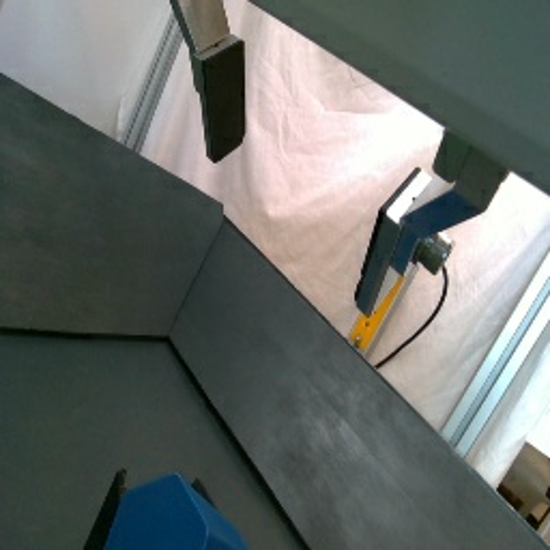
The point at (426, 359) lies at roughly 0.545 m from the camera.
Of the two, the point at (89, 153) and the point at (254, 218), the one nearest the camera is the point at (89, 153).
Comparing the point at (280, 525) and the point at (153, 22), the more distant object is the point at (153, 22).
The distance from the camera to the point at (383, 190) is 0.591 m.
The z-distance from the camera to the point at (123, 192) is 0.473 m.
